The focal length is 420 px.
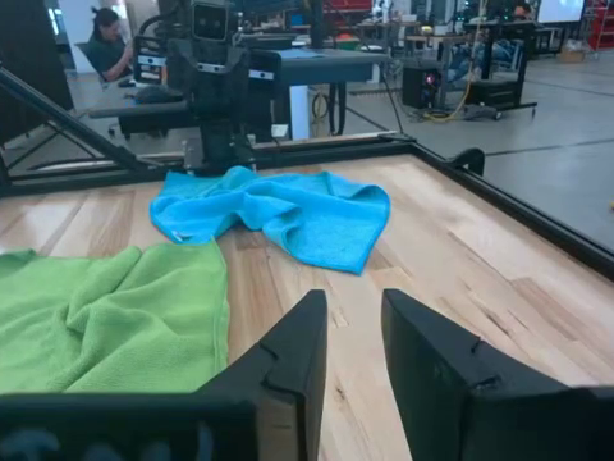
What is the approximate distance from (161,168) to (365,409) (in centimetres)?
58.8

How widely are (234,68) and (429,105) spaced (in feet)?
15.831

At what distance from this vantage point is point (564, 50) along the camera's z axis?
5.408 meters

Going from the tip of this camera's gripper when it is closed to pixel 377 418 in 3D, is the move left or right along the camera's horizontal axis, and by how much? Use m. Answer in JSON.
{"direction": "right", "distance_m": 0.036}

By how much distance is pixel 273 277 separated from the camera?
437mm

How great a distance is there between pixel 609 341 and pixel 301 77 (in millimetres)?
994

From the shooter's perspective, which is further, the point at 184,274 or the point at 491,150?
the point at 491,150

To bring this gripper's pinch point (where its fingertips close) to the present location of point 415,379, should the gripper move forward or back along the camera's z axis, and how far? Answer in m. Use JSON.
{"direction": "back", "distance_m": 0.026}

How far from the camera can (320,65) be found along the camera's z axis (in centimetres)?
113.6

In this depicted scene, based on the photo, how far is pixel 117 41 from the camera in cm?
420.1

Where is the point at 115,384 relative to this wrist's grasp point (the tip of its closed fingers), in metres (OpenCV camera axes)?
(-0.153, 0.095, 0.197)

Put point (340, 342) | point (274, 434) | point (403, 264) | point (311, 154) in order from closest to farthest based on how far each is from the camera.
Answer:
1. point (274, 434)
2. point (340, 342)
3. point (403, 264)
4. point (311, 154)

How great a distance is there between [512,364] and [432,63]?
5326 mm

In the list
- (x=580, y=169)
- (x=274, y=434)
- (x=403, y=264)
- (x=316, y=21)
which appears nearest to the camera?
(x=274, y=434)

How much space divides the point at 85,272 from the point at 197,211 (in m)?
0.160

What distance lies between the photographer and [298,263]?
0.462 m

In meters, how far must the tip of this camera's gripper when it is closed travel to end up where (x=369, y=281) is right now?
0.324

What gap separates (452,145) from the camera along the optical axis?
3.663 metres

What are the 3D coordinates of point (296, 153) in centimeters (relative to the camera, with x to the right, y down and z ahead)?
(-2.0, -14.7, 79.0)

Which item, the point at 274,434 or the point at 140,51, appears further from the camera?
the point at 140,51

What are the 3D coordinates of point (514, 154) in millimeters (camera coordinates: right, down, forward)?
(1778, -650, 3500)

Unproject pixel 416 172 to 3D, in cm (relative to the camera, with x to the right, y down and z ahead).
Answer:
(19.1, -10.1, 71.9)

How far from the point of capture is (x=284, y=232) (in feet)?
1.637

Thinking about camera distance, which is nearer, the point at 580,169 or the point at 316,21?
the point at 316,21

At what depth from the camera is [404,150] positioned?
2.691 ft

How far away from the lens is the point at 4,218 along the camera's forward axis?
0.611 m

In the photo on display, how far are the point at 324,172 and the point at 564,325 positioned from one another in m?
0.436
